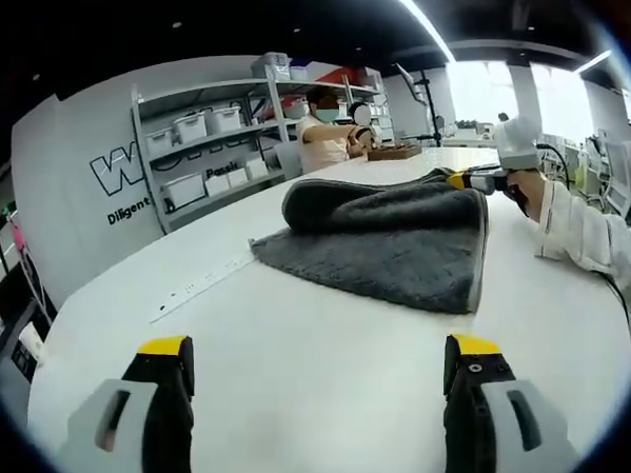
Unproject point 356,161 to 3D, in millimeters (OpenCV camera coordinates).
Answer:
(260, -476, 1346)

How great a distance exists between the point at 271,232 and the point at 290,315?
0.277 metres

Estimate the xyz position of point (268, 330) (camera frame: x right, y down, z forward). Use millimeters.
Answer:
(-49, 96, 211)

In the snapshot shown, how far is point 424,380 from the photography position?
0.400 feet

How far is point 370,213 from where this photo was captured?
1.101 ft

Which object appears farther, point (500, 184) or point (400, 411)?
point (500, 184)

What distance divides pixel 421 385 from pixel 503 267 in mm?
182

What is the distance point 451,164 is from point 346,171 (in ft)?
1.641

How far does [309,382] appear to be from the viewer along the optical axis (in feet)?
0.480

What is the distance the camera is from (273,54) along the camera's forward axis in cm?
206.4

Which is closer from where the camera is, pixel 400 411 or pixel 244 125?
pixel 400 411

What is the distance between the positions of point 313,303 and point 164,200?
2.256 m

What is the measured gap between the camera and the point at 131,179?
1703mm

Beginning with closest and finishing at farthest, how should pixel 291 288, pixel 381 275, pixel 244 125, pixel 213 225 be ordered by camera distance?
pixel 381 275
pixel 291 288
pixel 213 225
pixel 244 125

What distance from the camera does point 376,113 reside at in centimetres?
409.8

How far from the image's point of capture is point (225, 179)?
82.29 inches

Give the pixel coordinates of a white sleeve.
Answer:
[576,236]

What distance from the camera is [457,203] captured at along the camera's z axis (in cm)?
27.3

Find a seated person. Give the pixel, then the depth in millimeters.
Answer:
(329, 135), 1280 millimeters
